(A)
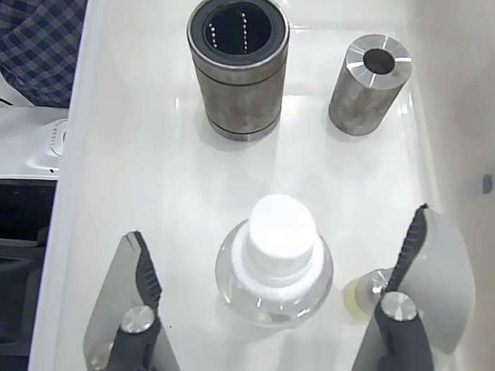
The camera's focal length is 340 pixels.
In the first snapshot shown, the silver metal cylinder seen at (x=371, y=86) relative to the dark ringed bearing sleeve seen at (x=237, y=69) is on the right.
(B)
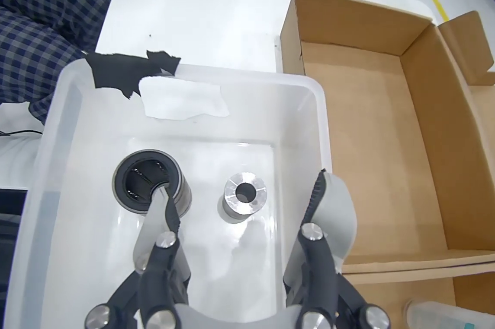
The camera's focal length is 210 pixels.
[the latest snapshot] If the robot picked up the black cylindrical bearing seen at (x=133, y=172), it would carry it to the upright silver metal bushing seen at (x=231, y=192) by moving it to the right in the frame.
